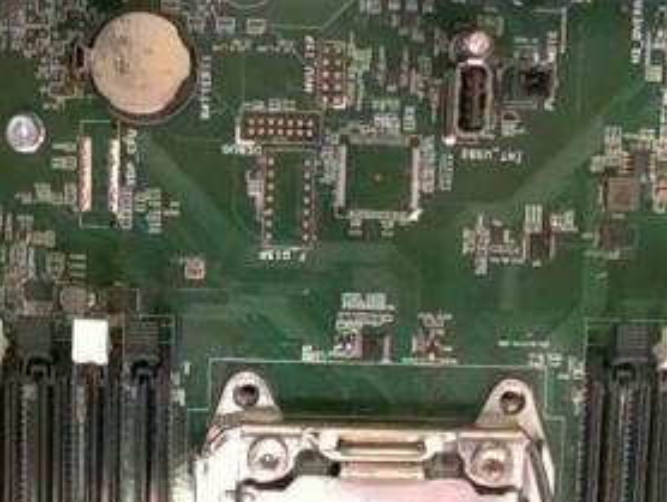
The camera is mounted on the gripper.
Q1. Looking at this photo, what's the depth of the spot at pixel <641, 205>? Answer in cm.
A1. Roughly 20.2 cm from the viewpoint.

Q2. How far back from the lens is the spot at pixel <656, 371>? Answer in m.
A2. Its depth is about 0.195 m.

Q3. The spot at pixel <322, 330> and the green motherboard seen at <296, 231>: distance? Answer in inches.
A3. Just about 0.8 in.

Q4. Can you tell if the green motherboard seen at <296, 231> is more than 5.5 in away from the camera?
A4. Yes

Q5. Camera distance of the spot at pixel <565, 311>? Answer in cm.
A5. Around 20.2 cm.

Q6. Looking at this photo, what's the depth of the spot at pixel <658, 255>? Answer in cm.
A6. 20.3 cm, roughly.

